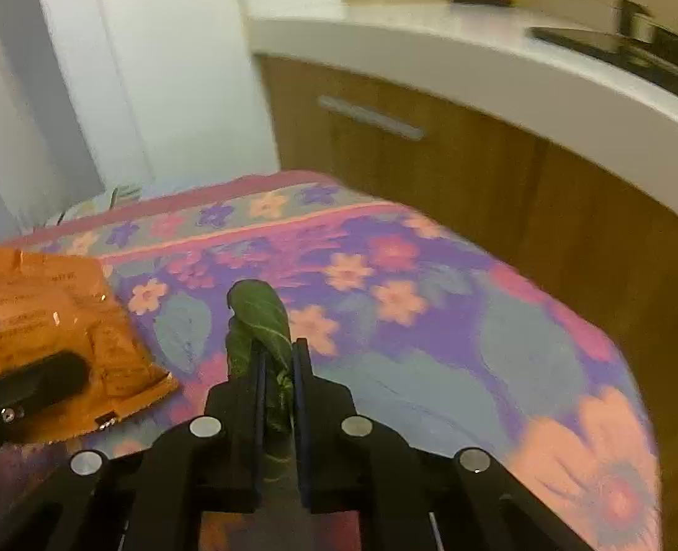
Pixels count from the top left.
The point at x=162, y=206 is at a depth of 27.5 cm.
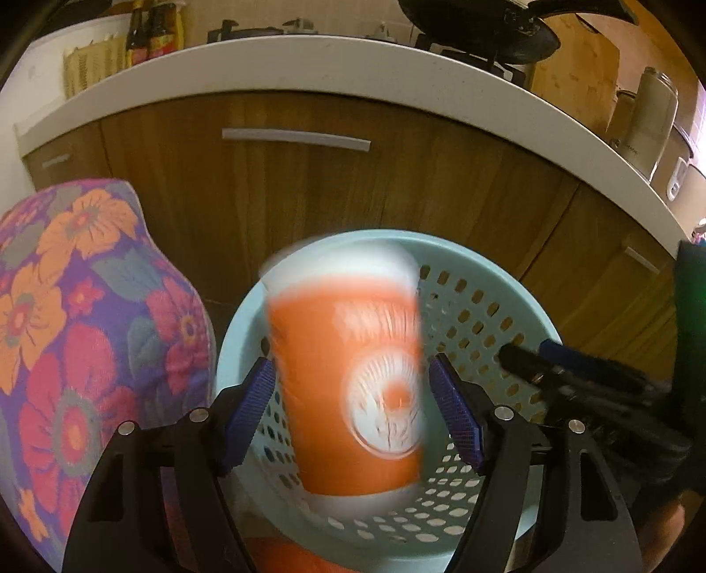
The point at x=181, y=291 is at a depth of 15.2 cm.
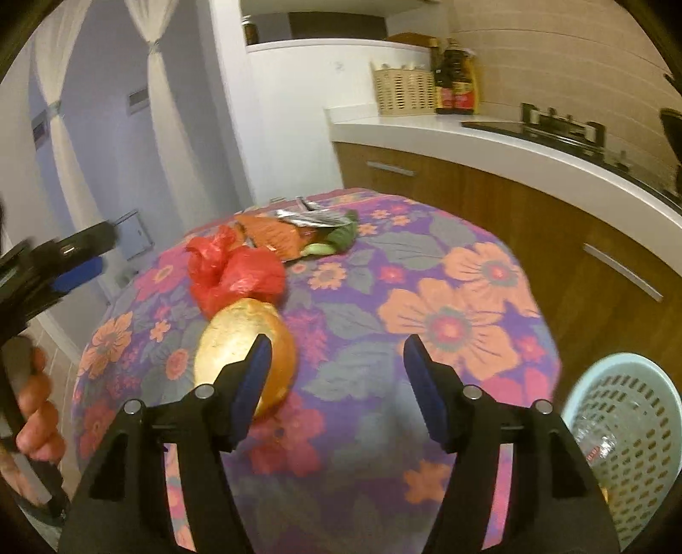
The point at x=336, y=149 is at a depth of 65.6 cm.
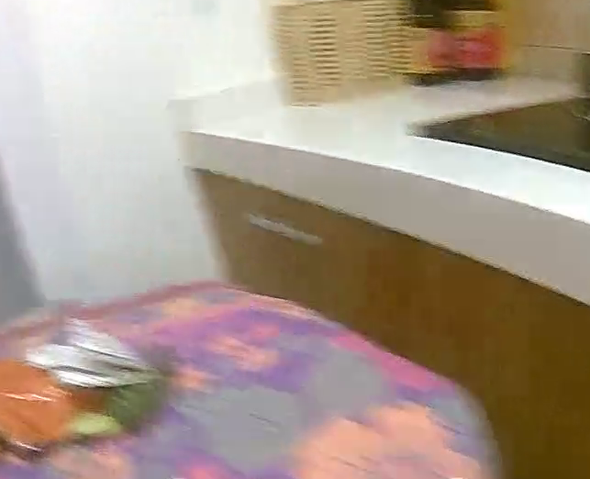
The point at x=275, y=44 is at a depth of 78.7 cm.
